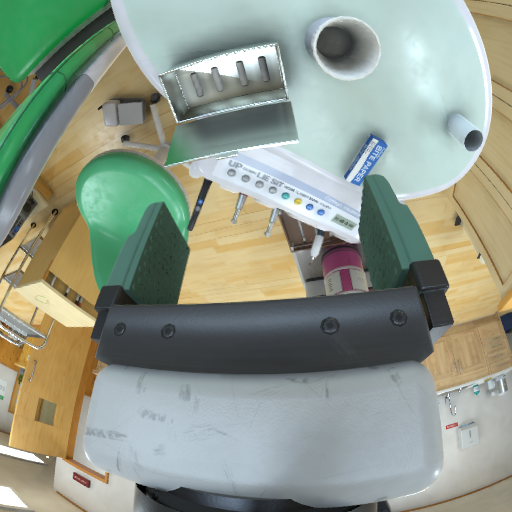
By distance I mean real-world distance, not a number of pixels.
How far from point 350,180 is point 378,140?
3.39 inches

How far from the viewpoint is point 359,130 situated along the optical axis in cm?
35.9

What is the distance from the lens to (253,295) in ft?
7.695

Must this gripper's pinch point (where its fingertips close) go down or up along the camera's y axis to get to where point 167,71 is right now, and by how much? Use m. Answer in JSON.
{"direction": "up", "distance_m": 0.204}

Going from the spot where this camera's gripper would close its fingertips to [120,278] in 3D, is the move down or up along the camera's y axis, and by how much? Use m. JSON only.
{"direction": "down", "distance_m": 0.029}

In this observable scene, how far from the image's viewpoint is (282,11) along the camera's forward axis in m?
0.230

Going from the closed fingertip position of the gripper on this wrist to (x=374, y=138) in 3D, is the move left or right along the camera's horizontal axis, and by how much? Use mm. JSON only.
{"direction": "right", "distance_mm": 176}

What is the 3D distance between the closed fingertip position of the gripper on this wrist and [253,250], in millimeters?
1734

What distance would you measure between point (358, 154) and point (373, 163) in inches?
1.13

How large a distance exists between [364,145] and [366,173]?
0.161ft

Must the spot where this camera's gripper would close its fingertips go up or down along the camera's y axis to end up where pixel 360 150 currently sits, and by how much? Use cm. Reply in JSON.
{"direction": "up", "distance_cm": 15.0}

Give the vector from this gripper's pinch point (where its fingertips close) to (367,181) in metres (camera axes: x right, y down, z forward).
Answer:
(0.043, -0.012, -0.026)

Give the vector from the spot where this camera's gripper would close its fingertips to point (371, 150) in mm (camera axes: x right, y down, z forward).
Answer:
(176, -145, 235)

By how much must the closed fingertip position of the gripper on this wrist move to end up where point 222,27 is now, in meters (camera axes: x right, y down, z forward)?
(-0.048, -0.275, 0.120)

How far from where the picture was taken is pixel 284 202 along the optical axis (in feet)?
1.612

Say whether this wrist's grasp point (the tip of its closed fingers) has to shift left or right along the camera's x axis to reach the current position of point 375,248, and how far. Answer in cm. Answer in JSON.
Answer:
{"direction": "right", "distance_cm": 4.5}

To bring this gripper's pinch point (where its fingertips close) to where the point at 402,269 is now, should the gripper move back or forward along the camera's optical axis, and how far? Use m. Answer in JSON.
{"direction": "back", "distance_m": 0.055}

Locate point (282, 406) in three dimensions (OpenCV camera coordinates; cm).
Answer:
(0.6, 3.2, 5.0)

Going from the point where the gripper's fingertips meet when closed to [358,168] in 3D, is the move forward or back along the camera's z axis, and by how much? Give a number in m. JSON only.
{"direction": "forward", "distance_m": 0.264}

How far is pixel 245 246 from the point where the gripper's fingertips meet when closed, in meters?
1.706
